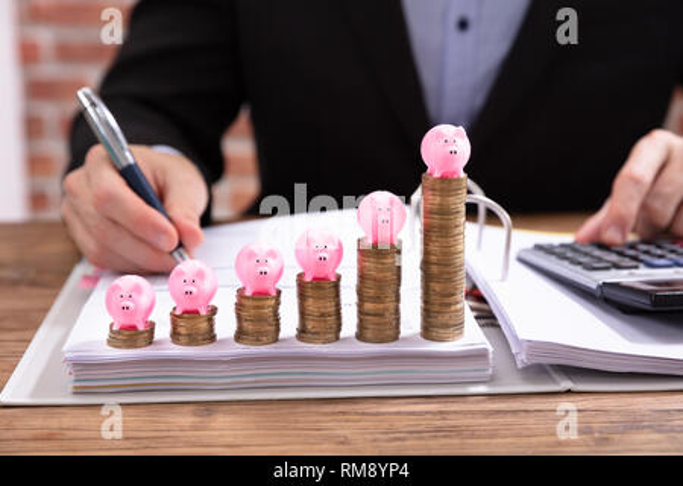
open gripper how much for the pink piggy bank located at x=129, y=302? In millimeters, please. 24 millimeters
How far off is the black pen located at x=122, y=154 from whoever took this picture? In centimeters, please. 75.0 centimeters
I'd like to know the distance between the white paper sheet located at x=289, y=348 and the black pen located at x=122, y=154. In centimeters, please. 21.3 centimeters
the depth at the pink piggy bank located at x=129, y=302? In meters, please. 0.609 meters
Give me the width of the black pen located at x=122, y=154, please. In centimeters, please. 1.3 centimeters
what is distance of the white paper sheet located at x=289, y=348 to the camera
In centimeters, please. 60.1 centimeters
